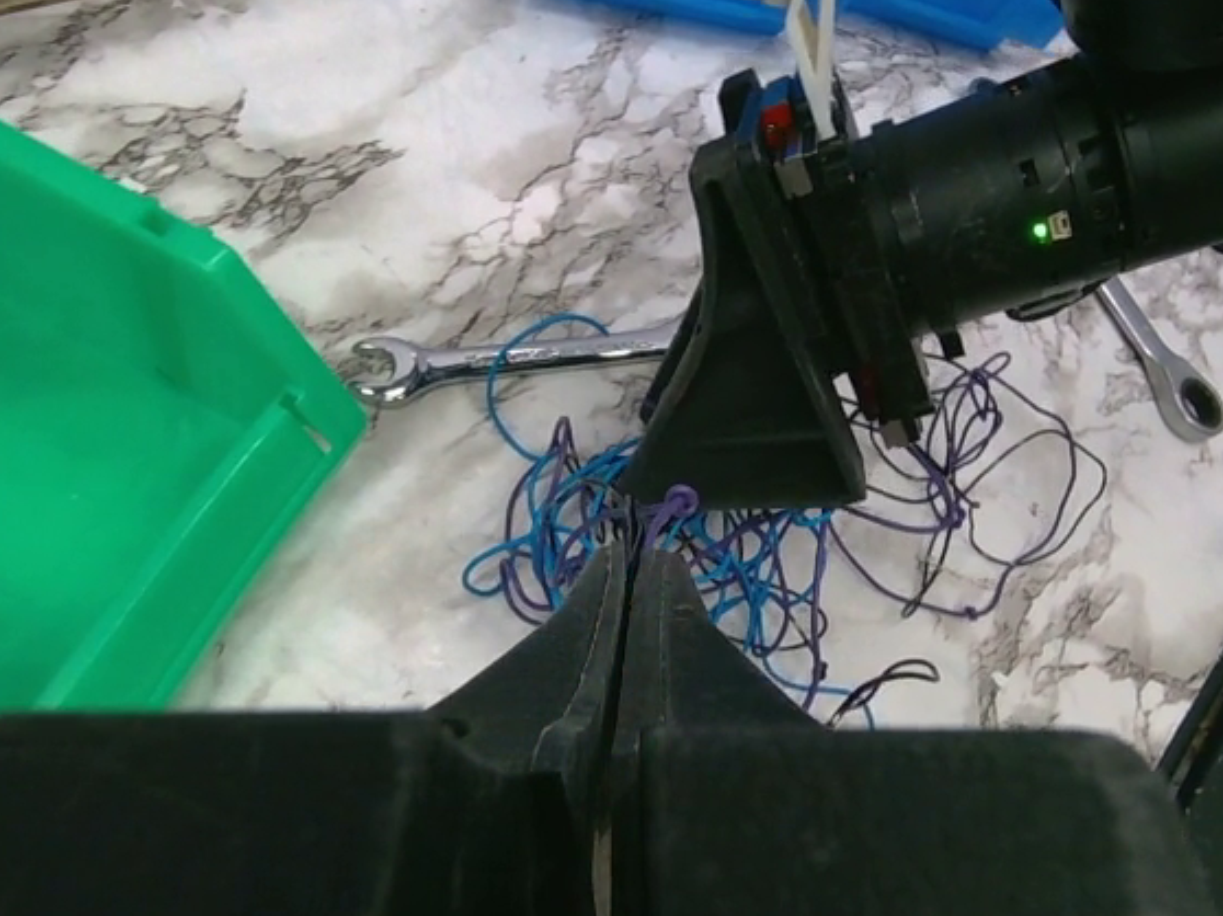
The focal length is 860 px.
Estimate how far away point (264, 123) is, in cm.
31.0
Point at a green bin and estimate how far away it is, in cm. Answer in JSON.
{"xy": [158, 421], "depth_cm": 25.2}
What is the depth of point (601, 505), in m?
0.294
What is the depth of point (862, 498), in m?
0.237
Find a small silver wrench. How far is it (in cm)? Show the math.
Location: (1191, 406)
Edges: (1100, 303), (1215, 435)
Apparent size = sqrt((1215 - 1100)**2 + (435 - 303)**2) = 175 px
Real size ~ 8.9 cm
Depth = focal length * real size / apparent size = 860 * 8.9 / 175 = 43.7 cm
